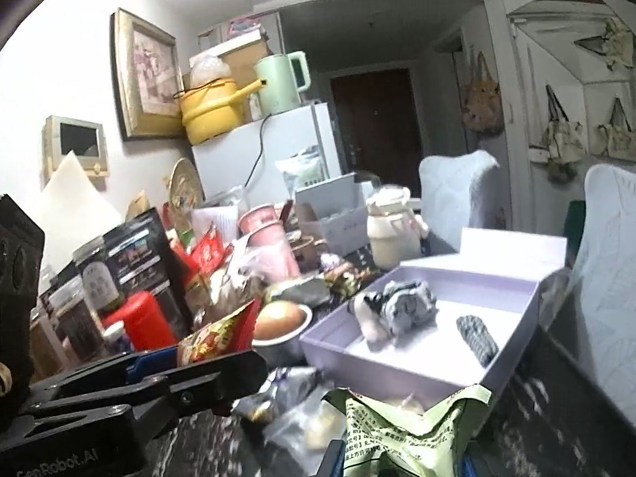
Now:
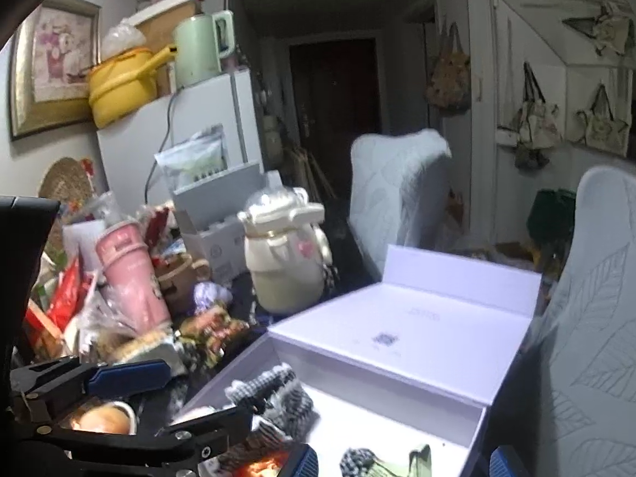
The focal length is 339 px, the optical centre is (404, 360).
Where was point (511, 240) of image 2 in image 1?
hidden
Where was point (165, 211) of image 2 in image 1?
[290, 203]
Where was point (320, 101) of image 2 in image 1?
[364, 130]
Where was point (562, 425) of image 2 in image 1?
[594, 339]
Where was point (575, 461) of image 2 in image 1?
[606, 362]
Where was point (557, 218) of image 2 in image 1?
hidden
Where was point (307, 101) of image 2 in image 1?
[351, 130]
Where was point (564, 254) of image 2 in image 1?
hidden
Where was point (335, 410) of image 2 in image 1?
[447, 307]
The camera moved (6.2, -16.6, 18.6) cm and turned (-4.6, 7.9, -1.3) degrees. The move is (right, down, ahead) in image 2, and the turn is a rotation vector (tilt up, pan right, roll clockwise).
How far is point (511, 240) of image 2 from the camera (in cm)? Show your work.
In image 1: hidden, so can't triangulate
Depth by eye ≈ 200.2 cm
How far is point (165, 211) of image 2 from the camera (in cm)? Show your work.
In image 1: (290, 203)
Lens distortion: too large to triangulate
Depth by eye ≈ 41.7 cm
